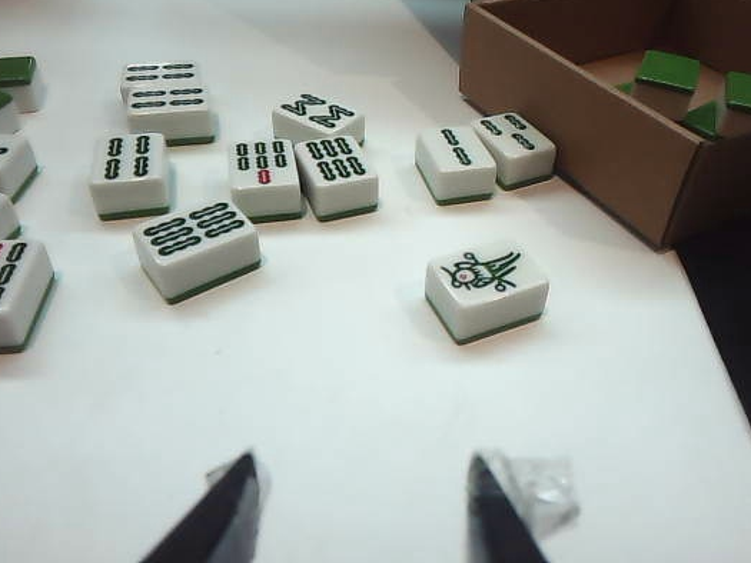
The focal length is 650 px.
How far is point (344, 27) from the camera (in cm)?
52.2
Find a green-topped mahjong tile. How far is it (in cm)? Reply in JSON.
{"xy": [663, 69], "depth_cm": 37.7}
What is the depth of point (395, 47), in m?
0.50
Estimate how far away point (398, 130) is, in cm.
39.8
